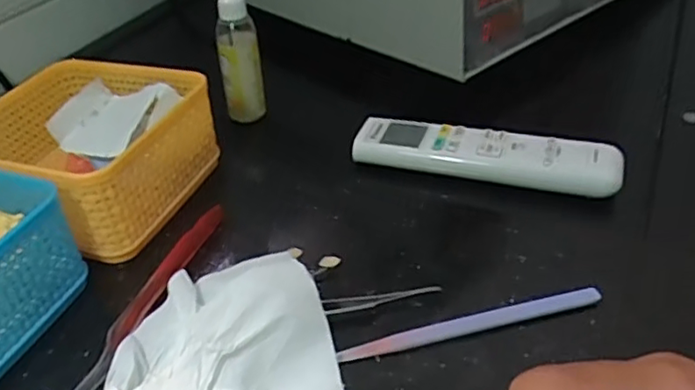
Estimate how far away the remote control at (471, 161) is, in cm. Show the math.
Opposite edges: (353, 140), (624, 173)
Physical span across the line of sight ≈ 19.3 cm
Apparent span = √((624 − 353)² + (173 − 140)²) = 273 px
Focal length ≈ 630 px
Depth = focal length × physical span / apparent span = 630 × 19.3 / 273 = 44.5 cm
